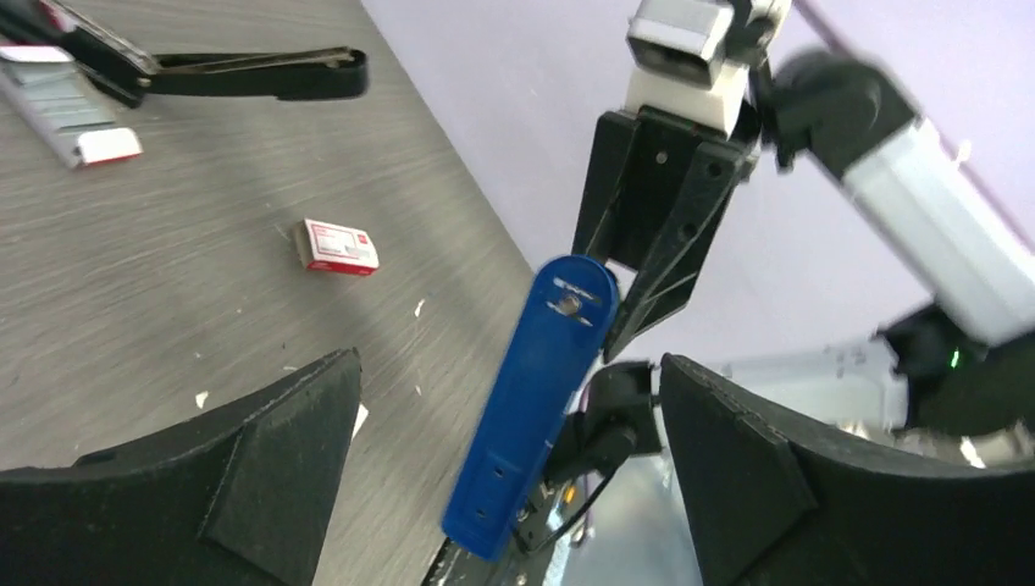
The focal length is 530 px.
Query: Please, the length of the small box at pixel (336, 247), in cm?
Result: 7
